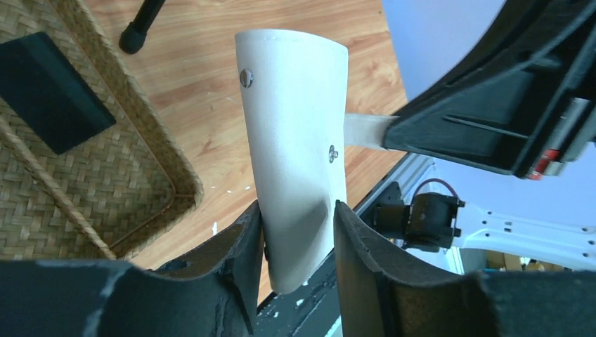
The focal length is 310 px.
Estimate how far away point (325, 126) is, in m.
0.130
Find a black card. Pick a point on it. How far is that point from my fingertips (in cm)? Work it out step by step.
Where the fingertips would meet: at (300, 207), depth ~ 14.9 cm
Black card: at (46, 93), depth ~ 24.0 cm
Ahead = object depth - fingertip depth = 24.0 - 14.9 = 9.1 cm
Right of the fingertips ~ -20.4 cm
Down from the fingertips ~ -8.0 cm
Straight-line distance = sqrt(ahead**2 + right**2 + down**2) = sqrt(9.1**2 + (-20.4)**2 + (-8.0)**2) = 23.7 cm
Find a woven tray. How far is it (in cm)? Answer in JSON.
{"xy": [93, 199], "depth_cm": 26.1}
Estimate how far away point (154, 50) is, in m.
0.304
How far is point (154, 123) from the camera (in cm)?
25.0
